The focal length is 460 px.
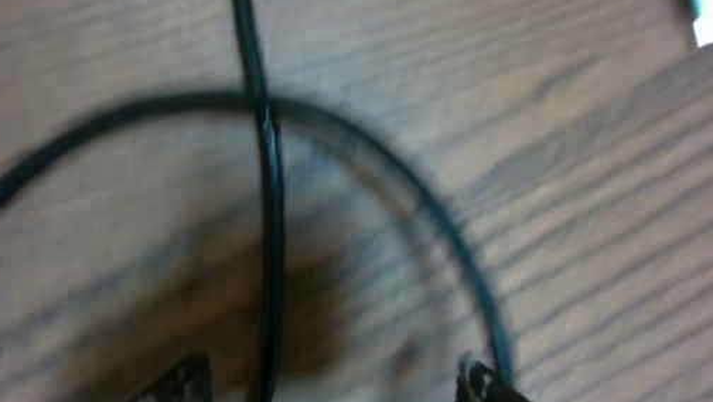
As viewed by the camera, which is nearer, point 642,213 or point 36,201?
point 36,201

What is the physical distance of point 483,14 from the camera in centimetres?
12.6

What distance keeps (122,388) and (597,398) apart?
123mm

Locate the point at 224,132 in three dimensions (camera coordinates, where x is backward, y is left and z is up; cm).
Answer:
(-11.3, 3.3, 1.7)

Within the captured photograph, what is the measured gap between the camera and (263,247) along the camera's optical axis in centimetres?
11.3

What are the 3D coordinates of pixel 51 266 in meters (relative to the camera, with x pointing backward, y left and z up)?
(-0.105, 0.072, -0.016)

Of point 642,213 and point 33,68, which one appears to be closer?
point 33,68

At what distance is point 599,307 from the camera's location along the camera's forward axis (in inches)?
4.94

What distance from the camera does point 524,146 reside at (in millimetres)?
125

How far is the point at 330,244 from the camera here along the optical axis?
0.12m

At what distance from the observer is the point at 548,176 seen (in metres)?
0.13

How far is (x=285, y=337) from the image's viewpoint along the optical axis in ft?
0.37

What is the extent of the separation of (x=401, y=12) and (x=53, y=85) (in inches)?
3.47

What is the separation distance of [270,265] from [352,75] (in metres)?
0.05

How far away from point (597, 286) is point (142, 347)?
0.12 m

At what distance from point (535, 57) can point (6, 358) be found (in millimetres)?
153

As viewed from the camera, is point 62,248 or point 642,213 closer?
point 62,248

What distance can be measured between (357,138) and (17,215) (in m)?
0.08

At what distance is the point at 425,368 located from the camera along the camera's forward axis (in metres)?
0.12

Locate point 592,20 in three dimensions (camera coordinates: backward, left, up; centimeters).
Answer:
(-13.0, -6.5, 5.0)

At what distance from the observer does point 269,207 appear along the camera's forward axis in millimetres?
114
